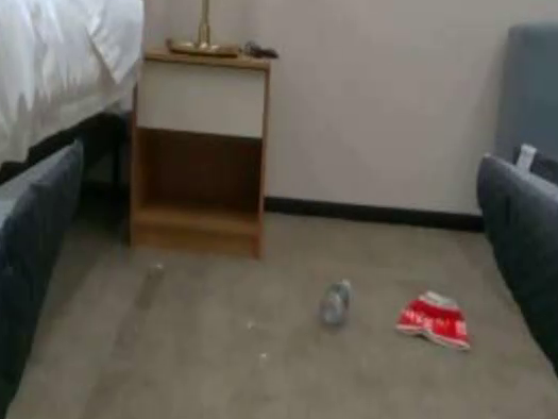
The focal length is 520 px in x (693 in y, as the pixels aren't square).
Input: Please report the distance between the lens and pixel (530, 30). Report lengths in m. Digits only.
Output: 1.722
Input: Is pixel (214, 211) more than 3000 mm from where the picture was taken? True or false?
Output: False
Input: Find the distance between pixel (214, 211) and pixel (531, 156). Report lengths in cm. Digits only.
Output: 95.6
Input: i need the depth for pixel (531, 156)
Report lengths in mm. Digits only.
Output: 1563
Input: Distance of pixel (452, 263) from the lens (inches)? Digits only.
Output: 67.3
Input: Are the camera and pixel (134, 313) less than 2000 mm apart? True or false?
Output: True
